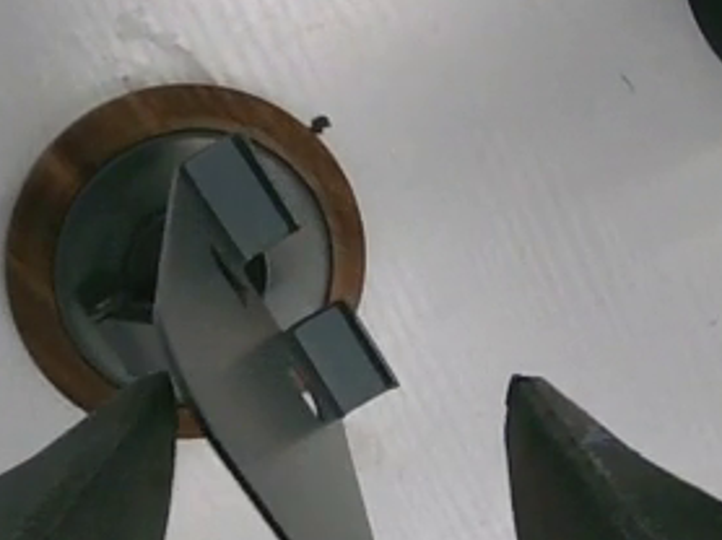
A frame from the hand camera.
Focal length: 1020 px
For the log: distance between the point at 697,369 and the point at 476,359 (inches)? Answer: 3.1 inches
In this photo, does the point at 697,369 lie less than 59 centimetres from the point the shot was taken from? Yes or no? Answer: yes
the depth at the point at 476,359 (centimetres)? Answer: 30.3 centimetres
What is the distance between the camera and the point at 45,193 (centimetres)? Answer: 25.0 centimetres
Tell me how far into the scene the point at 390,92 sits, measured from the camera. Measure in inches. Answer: 10.9 inches
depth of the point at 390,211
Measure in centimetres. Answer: 28.5 centimetres
